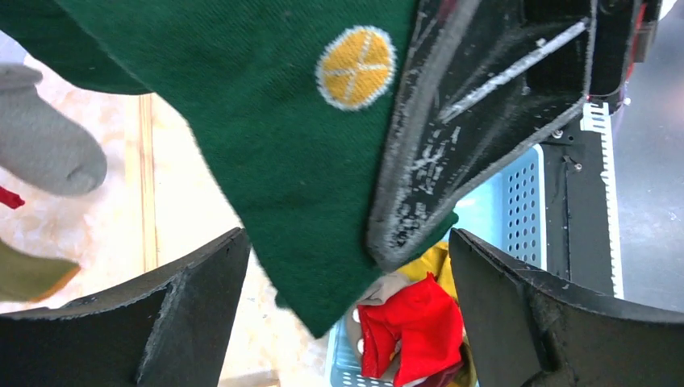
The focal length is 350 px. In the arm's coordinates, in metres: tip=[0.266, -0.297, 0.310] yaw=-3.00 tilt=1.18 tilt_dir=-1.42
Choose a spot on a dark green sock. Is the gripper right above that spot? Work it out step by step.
Dark green sock: pixel (285, 114)
Spot straight below the gripper: (347, 238)
Error right in the picture ≈ -0.011 m
Error up in the picture ≈ 0.011 m
Picture right, in the arm's axes = (cos(yaw), sin(yaw)) = (cos(-3.00), sin(-3.00)) = (-0.990, -0.141)
Picture up, in the arm's axes = (-sin(yaw), cos(yaw)) = (0.141, -0.990)
Move = error right × picture right + error up × picture up = -0.011 × (-0.990, -0.141) + 0.011 × (0.141, -0.990) = (0.012, -0.009) m
Target = tip + move = (0.266, -0.297) + (0.012, -0.009) = (0.278, -0.306) m
Distance to move = √(0.012² + (-0.009)²) = 0.015 m
Lined up (within 0.02 m)? 0.015 < 0.02, so yes
